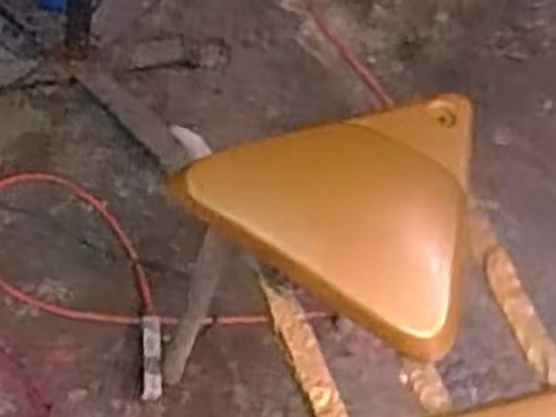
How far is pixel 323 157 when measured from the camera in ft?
3.04

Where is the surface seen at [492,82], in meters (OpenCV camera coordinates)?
(0.328, -0.196, 1.676)

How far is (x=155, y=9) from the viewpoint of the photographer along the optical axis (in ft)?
5.39

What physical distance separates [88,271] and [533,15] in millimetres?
826

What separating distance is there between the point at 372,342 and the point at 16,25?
0.67 metres

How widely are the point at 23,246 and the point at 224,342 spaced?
12.92 inches

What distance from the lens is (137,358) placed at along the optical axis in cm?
135.4

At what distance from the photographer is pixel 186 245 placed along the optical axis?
1457 millimetres

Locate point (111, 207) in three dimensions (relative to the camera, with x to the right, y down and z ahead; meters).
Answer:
(-0.245, -0.002, 1.458)

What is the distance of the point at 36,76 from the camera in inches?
57.02

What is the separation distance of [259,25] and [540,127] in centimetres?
45.8

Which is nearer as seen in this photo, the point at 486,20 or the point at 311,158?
the point at 311,158

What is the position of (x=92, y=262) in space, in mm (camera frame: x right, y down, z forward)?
(-272, 78, 1453)

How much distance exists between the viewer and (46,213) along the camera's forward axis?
1.45 metres

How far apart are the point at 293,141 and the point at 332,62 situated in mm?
753

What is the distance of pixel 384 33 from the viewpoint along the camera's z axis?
1717mm

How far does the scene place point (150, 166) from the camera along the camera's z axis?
1.47 metres

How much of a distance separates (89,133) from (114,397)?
387 millimetres

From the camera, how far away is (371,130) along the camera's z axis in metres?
0.91
